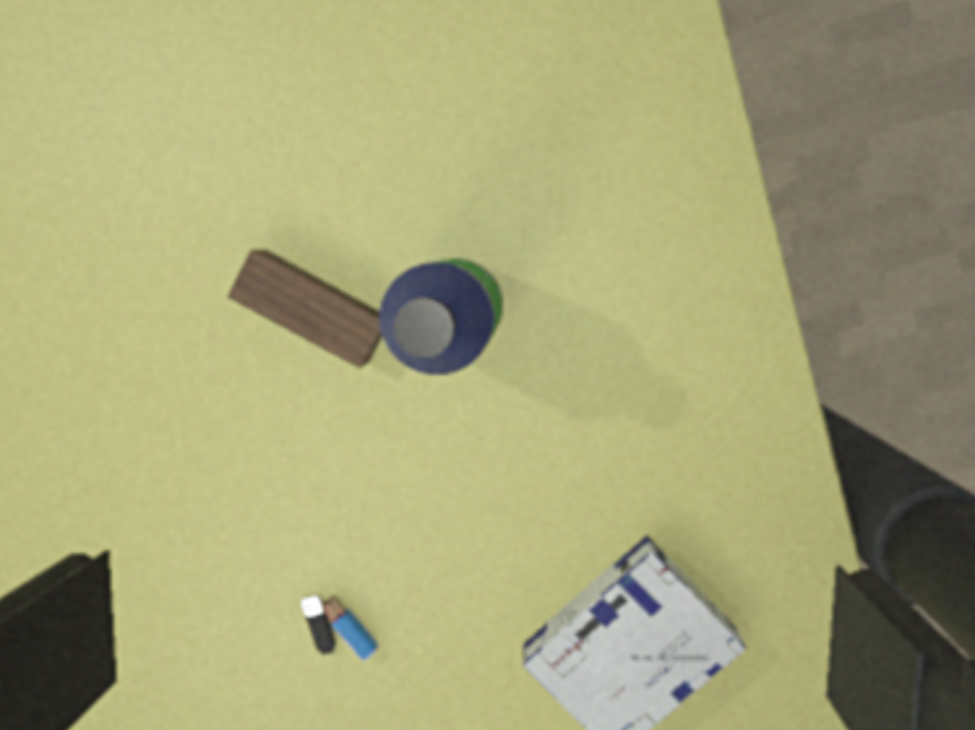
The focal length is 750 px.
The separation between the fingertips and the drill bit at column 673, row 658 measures 45 centimeters.
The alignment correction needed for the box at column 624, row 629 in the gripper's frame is 7 centimeters right and 20 centimeters down.
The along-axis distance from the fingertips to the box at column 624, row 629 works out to 38 centimeters.
